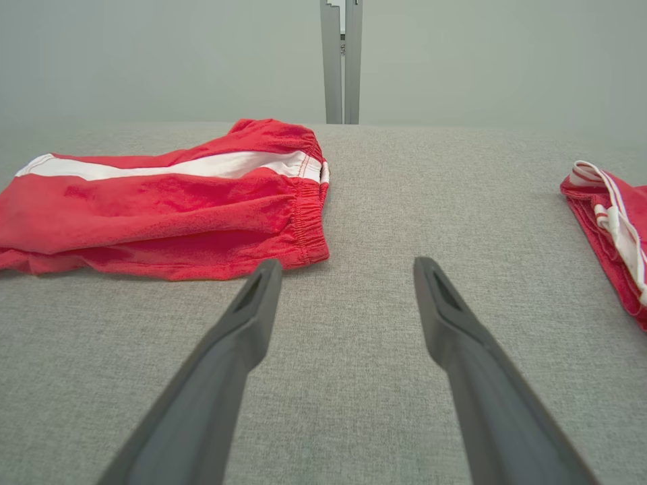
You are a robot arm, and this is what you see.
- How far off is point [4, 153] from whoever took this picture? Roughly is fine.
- 0.41 m
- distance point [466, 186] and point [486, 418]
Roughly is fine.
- 0.28 m
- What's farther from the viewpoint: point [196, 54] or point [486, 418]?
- point [196, 54]
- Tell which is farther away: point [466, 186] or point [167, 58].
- point [167, 58]
